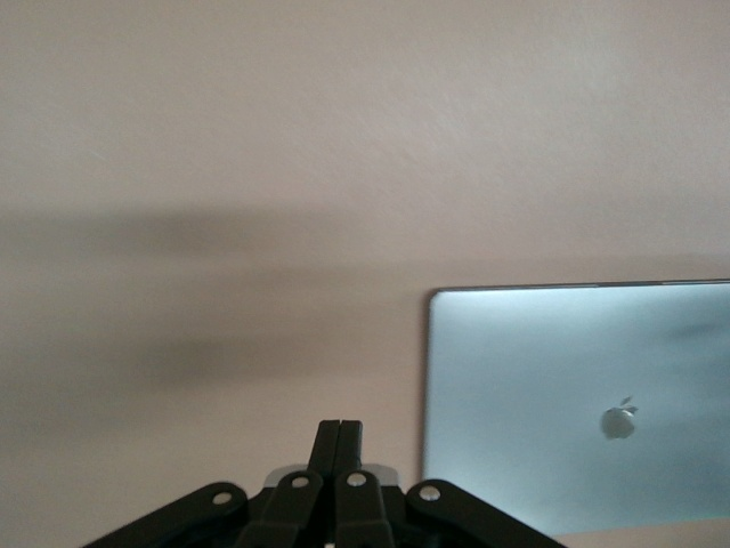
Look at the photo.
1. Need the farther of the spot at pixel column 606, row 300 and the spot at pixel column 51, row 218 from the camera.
The spot at pixel column 606, row 300.
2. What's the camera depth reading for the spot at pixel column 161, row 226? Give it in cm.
Approx. 27.4cm.
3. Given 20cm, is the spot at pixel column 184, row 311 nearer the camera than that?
No.
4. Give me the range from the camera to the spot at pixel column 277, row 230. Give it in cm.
Approx. 28.4cm.
